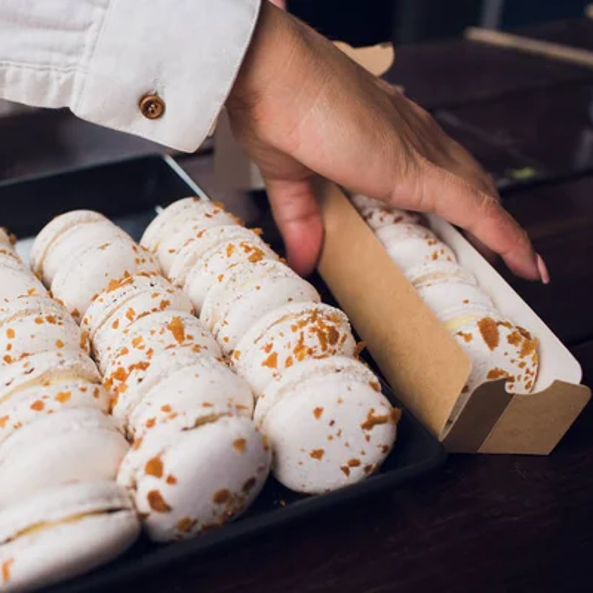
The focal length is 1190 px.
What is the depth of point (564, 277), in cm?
53.2
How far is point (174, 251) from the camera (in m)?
0.511
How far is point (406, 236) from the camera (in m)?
0.500
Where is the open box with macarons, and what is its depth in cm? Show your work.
Position in the image: (449, 331)
Opposite edges: (319, 189), (556, 444)
Apparent span = √((556 − 319)² + (444 − 189)²) = 348 px
Actual span ≈ 13.0 cm
Distance = focal length × actual span / apparent span = 1190 × 13.0 / 348 = 44.5 cm
